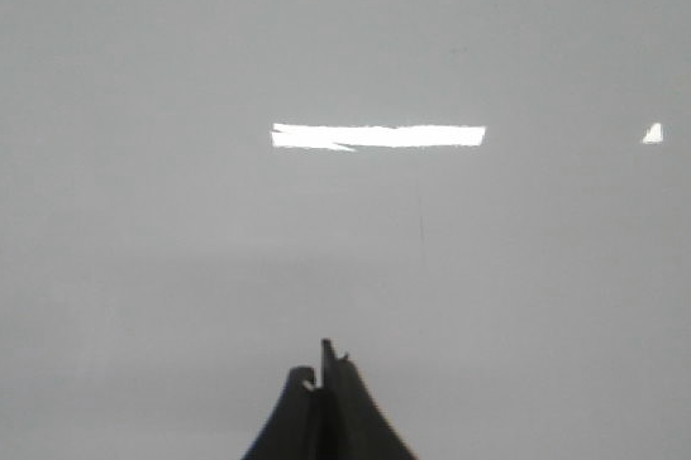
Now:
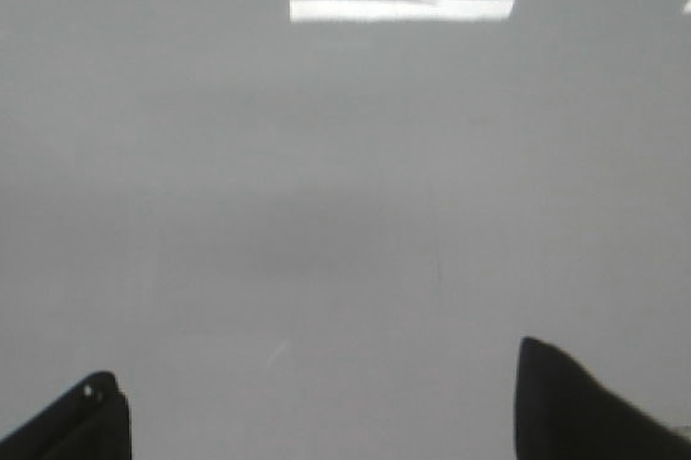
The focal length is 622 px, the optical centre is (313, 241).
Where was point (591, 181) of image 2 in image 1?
[581, 120]
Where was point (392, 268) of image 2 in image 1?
[370, 221]
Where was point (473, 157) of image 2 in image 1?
[454, 94]
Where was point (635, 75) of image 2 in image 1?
[616, 6]
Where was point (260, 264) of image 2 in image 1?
[222, 217]
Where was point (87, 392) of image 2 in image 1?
on the gripper
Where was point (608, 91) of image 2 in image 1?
[590, 23]
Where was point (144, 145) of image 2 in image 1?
[100, 80]
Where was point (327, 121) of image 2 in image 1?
[297, 55]
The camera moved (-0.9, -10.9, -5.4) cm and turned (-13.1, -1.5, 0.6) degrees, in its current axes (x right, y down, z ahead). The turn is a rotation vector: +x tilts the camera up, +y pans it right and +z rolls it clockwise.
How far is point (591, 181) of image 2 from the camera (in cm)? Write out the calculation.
Match in image 1: (581, 120)
Lens distortion: small
With the camera's turn undone = (581, 120) rotated by (13.1, 1.5, -0.6) degrees = (620, -43)
Parallax in y = -43 − 181 = -224 px
Pixels from centre = -43 − 241 = -284 px
Depth = (focal length × move down − pixels from centre × move ahead) / parallax = (622 × (-10.9) − (-284) × (-5.4)) / (-224) = (-6779.8 − 1533.6) / (-224) = -8313.4 / (-224) = 37.1 cm
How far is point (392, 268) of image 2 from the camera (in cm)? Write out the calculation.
Match in image 1: (370, 221)
Lens distortion: small
With the camera's turn undone = (370, 221) rotated by (13.1, 1.5, -0.6) degrees = (388, 74)
Parallax in y = 74 − 268 = -194 px
Pixels from centre = 74 − 241 = -167 px
Depth = (focal length × move down − pixels from centre × move ahead) / parallax = (622 × (-10.9) − (-167) × (-5.4)) / (-194) = (-6779.8 − 901.8) / (-194) = -7681.6 / (-194) = 39.6 cm
